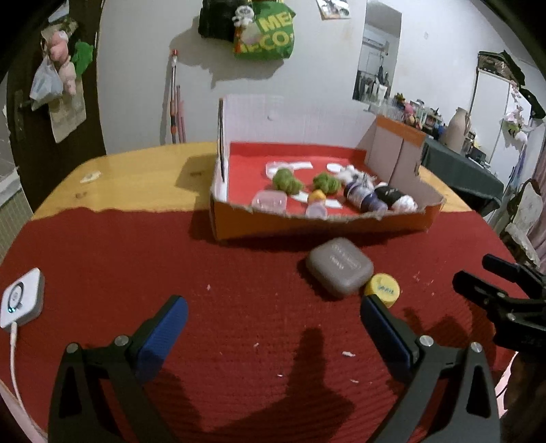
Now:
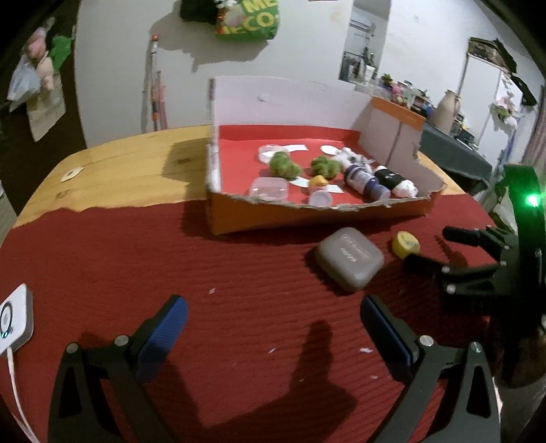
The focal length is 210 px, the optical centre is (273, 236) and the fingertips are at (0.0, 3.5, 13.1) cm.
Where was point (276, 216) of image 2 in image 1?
[271, 225]
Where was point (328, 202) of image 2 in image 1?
[322, 214]
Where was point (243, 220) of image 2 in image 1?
[241, 227]
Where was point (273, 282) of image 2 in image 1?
[265, 285]
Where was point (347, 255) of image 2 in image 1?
[335, 263]
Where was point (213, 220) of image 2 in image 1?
[215, 227]
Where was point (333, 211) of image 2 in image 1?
[323, 221]
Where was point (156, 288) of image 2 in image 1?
[158, 289]
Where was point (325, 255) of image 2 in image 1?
[315, 262]
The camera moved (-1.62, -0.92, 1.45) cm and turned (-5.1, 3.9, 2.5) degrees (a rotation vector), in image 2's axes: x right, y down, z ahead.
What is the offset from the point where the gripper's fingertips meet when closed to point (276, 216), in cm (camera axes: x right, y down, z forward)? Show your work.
Match in image 1: (271, 225)
Lens distortion: small
Without the rotation = (271, 225) rotated by (5.1, -3.9, -2.5) degrees = (256, 206)
Shift in x = 256 - 276 = -20 px
Pixels from centre = 256 - 273 = -17 px
Depth = (focal length · move right - pixels from centre · move ahead) / shift = (210 · (-1.62) - (-17) · 1.45) / (-20) = (-340.2 - (-24.65)) / (-20) = -315.55 / (-20) = 15.8 cm
Right of the camera = (x - centre x) · depth / focal length = (276 - 273) · 15.8 / 210 = 0.2 cm
Down from the camera = (y - centre y) · depth / focal length = (216 - 236) · 15.8 / 210 = -1.5 cm
Offset = (right, down, depth) - fingertips = (0.2, -1.5, 15.8) - (0.0, 3.5, 13.1) = (0.2, -5.0, 2.7) cm
Between the fingers? no
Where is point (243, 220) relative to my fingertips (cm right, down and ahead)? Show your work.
Match in image 1: (241, 227)
Lens distortion: small
Without the rotation = (241, 227) rotated by (5.1, -3.9, -2.5) degrees = (225, 210)
Shift in x = 225 - 243 = -18 px
Pixels from centre = 225 - 273 = -48 px
Depth = (focal length · move right - pixels from centre · move ahead) / shift = (210 · (-1.62) - (-48) · 1.45) / (-18) = (-340.2 - (-69.6)) / (-18) = -270.6 / (-18) = 15.0 cm
Right of the camera = (x - centre x) · depth / focal length = (243 - 273) · 15.0 / 210 = -2.1 cm
Down from the camera = (y - centre y) · depth / focal length = (220 - 236) · 15.0 / 210 = -1.1 cm
Offset = (right, down, depth) - fingertips = (-2.1, -1.1, 15.0) - (0.0, 3.5, 13.1) = (-2.1, -4.6, 1.9) cm
Between the fingers? no
